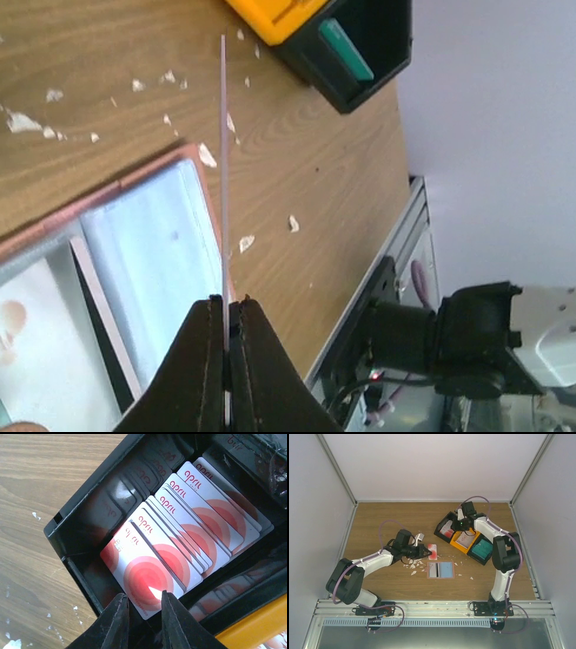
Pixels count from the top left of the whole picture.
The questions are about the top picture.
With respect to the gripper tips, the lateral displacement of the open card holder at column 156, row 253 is 34 millimeters left.
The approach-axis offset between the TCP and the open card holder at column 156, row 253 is 114 millimeters.
